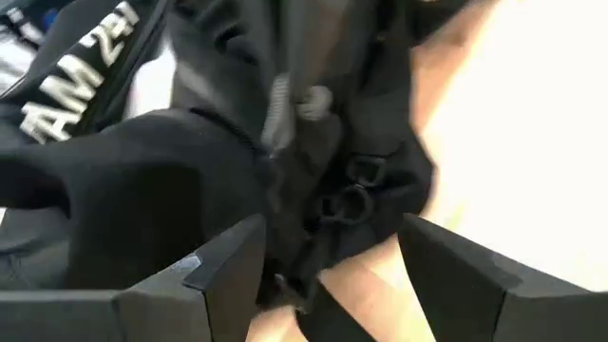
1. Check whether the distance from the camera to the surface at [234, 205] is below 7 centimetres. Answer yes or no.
No.
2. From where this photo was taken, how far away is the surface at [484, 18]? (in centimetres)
That's 29.1 centimetres.
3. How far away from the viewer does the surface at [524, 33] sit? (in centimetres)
27.0 centimetres.
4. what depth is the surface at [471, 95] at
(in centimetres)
It's about 25.5 centimetres away.
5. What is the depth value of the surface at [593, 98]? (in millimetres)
Around 227 millimetres.
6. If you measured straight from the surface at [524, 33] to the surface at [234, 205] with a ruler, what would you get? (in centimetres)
My estimate is 29.8 centimetres.
